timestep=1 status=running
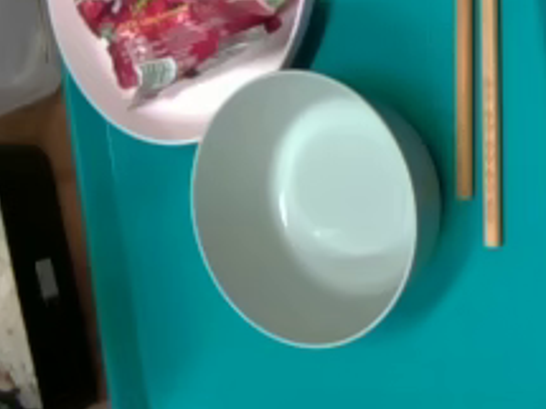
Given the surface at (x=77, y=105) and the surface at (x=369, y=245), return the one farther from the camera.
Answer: The surface at (x=77, y=105).
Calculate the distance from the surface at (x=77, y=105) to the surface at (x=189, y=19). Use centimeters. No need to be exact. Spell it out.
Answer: Twelve centimetres.
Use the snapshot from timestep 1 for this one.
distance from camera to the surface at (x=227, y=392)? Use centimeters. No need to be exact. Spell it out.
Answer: Forty-seven centimetres.
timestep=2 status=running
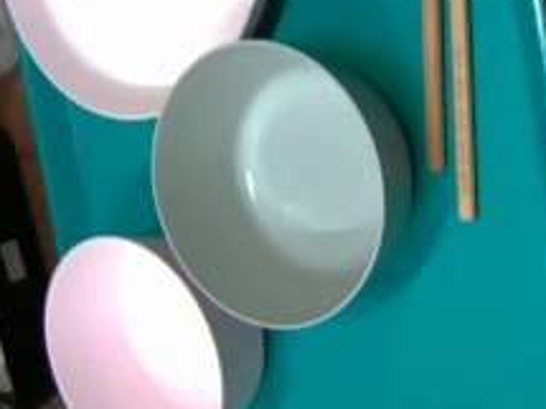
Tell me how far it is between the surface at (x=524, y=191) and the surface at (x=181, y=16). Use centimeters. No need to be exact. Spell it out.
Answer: Nineteen centimetres.
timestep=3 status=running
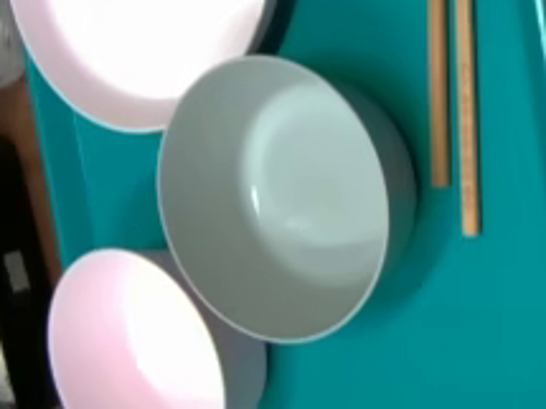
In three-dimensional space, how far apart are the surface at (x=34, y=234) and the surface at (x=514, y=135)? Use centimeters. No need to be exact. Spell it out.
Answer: Thirty-one centimetres.
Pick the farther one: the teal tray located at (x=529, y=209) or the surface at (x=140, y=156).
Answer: The surface at (x=140, y=156).
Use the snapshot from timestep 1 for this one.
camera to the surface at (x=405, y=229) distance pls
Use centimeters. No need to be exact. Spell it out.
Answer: Thirty-seven centimetres.
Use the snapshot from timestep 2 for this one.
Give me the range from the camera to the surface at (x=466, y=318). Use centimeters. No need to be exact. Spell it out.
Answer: Thirty-five centimetres.
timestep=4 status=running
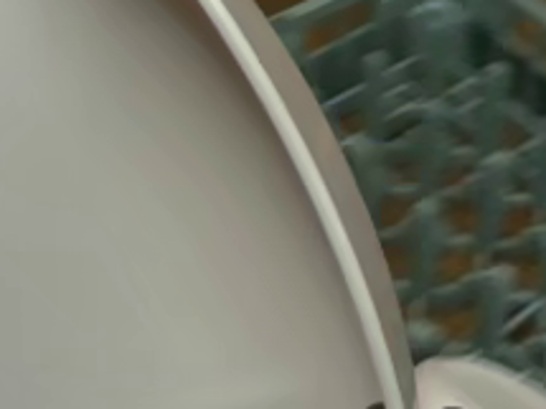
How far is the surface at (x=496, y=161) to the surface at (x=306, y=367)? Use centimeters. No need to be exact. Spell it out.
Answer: Forty-four centimetres.
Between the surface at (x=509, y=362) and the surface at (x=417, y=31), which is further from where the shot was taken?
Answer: The surface at (x=417, y=31).
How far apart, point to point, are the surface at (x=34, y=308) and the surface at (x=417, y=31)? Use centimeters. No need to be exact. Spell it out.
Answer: Forty-seven centimetres.
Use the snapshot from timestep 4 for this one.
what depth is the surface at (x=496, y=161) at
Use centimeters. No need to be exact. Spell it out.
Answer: Fifty-one centimetres.
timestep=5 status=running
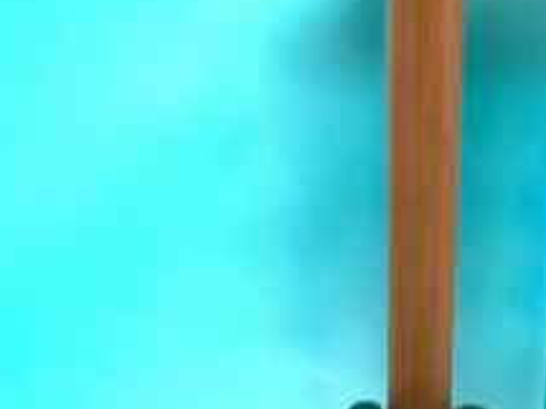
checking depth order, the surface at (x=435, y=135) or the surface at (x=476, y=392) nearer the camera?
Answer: The surface at (x=435, y=135).
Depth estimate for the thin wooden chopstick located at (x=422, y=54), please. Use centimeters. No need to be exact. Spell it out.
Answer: Eight centimetres.
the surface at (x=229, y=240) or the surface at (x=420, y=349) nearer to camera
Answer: The surface at (x=420, y=349).
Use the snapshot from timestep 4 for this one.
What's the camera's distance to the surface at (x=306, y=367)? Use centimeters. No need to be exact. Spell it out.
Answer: Ten centimetres.
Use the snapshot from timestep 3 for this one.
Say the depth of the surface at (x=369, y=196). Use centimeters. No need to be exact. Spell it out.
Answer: Thirty-seven centimetres.
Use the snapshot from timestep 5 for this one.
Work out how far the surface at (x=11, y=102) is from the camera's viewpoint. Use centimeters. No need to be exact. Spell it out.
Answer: Seventeen centimetres.
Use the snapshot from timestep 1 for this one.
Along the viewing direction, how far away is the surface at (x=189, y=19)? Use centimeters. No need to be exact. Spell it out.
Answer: Forty-one centimetres.
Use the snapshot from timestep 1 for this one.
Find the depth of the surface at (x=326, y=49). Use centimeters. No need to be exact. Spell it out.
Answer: Thirty-nine centimetres.
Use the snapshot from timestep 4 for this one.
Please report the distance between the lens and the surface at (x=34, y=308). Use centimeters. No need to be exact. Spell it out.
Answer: Twelve centimetres.
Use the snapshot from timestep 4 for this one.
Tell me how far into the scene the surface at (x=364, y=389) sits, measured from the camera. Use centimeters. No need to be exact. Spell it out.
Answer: Ten centimetres.
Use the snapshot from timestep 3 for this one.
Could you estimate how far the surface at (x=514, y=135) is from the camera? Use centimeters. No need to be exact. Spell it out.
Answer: Thirty-two centimetres.
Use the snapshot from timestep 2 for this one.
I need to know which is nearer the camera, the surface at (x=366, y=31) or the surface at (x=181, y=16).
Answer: The surface at (x=366, y=31).
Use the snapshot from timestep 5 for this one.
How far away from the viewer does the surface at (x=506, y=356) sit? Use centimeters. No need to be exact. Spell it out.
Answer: Sixteen centimetres.
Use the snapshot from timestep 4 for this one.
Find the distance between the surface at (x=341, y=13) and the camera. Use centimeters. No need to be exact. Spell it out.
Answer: Fifty-three centimetres.
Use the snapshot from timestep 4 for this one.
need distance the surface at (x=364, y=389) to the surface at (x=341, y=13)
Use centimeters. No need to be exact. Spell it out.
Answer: Forty-five centimetres.
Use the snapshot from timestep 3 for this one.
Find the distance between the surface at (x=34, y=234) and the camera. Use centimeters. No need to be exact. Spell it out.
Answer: Fifty-two centimetres.
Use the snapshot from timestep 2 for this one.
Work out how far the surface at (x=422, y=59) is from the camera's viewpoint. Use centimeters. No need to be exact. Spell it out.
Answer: Thirty-four centimetres.
